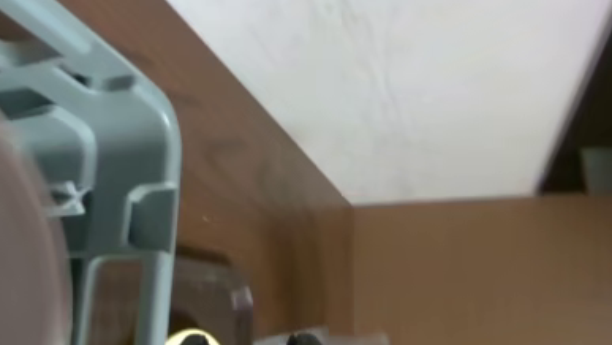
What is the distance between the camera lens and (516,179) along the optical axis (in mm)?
974

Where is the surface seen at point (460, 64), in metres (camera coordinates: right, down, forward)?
(0.160, -0.113, 0.562)

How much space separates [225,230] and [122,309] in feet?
0.60

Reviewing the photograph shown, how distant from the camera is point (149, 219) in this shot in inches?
8.64

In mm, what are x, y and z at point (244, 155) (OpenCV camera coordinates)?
(-71, -19, 575)

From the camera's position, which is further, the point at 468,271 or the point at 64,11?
the point at 468,271

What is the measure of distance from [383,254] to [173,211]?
910mm

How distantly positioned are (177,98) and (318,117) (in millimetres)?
273

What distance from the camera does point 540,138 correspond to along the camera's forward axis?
77.8 centimetres

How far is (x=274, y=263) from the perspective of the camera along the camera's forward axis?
64.4 cm

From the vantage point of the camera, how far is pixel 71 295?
21.2cm

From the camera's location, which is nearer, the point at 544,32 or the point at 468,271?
the point at 544,32

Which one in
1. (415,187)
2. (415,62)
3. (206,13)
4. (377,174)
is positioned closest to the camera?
(206,13)

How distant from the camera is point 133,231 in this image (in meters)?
0.22

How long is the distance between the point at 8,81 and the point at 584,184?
1060mm

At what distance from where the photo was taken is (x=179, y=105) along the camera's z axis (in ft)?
1.45

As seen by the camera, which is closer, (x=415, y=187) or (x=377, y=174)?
(x=377, y=174)

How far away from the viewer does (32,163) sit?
0.785 feet

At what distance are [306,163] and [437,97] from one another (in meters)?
0.25

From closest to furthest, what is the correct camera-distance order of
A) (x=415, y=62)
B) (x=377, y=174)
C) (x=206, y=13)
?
1. (x=206, y=13)
2. (x=415, y=62)
3. (x=377, y=174)

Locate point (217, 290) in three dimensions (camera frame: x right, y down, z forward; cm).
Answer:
(-8.5, 11.2, 47.9)

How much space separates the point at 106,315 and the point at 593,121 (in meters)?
0.69

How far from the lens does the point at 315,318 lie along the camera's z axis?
79.7 cm
